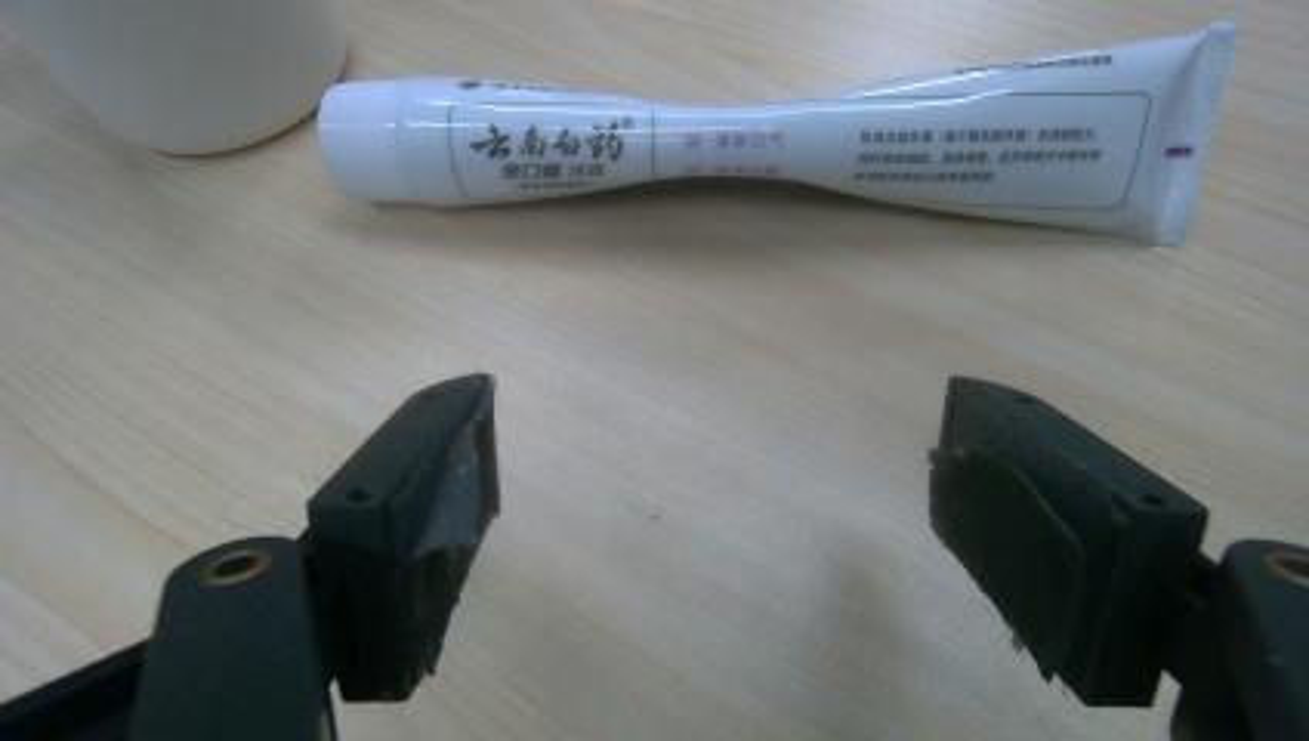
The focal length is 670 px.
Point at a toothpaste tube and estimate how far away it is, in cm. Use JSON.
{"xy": [773, 146], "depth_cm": 14.0}
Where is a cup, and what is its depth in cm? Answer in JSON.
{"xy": [186, 72], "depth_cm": 15.6}
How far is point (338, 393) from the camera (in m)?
0.144
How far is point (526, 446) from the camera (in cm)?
13.7
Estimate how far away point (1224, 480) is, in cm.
13.1
